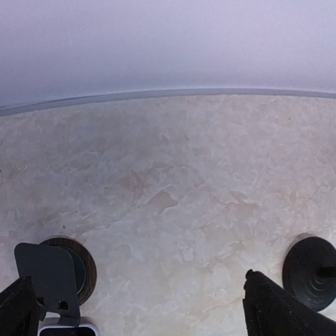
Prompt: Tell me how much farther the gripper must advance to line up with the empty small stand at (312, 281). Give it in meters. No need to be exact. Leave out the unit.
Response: 0.10

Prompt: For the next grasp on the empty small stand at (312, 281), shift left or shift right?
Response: right

